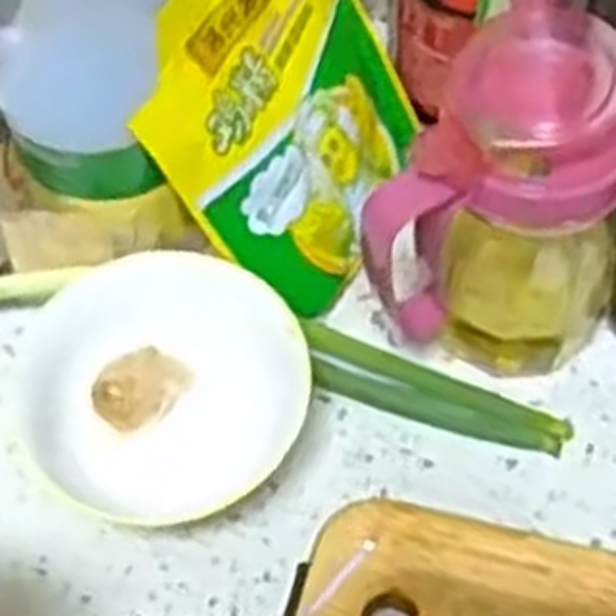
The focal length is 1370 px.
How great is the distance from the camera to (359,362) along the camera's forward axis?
1.962ft

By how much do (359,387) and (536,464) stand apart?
8.3cm

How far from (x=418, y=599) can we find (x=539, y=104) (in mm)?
200

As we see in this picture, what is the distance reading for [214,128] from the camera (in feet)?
1.841

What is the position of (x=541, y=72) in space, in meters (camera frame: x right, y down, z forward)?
(0.089, -0.090, 0.523)

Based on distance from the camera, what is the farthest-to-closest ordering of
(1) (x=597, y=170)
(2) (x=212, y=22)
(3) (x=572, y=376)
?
(3) (x=572, y=376) > (2) (x=212, y=22) > (1) (x=597, y=170)

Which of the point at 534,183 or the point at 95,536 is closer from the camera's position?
the point at 534,183

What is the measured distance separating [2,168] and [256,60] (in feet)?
0.407

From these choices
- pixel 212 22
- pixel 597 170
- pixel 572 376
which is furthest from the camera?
pixel 572 376

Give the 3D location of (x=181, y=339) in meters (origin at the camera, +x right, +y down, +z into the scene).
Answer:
(-0.055, 0.014, 0.589)

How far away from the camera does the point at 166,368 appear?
23.19 inches

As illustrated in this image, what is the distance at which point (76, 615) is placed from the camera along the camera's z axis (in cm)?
56.9

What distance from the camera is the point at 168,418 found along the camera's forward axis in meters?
0.590

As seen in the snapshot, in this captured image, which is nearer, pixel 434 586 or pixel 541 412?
pixel 434 586

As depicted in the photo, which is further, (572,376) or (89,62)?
(572,376)

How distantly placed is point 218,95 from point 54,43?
70 millimetres

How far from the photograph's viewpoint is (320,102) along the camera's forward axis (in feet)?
1.986

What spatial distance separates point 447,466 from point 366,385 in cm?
5.0

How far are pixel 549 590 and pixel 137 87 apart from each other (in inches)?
10.23

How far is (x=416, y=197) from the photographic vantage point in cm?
49.8

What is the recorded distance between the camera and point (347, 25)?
61.8cm

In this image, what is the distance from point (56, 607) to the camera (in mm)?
571

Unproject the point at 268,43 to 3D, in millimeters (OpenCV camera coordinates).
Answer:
(-17, -113, 583)
